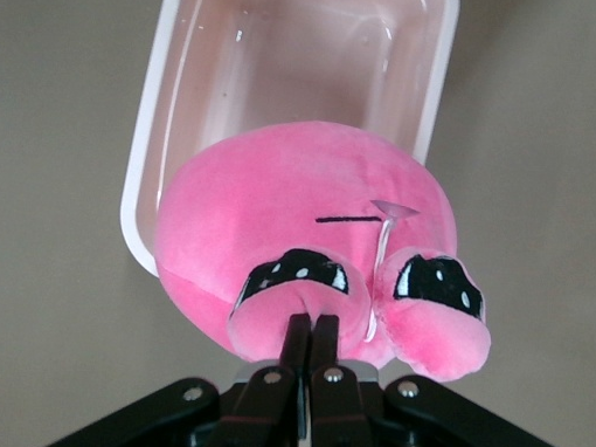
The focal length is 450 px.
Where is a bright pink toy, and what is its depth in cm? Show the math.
Location: (307, 220)
Endpoints: (157, 227), (458, 260)
Apparent size = sqrt((458 - 157)^2 + (260 - 227)^2) = 303 px
Actual size: about 14.0 cm
Depth = focal length * actual size / apparent size = 450 * 14.0 / 303 = 20.8 cm
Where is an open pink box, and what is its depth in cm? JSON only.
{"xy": [307, 43], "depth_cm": 50.3}
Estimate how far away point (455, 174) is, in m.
0.526
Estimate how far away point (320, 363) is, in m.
0.126
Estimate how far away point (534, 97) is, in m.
0.529
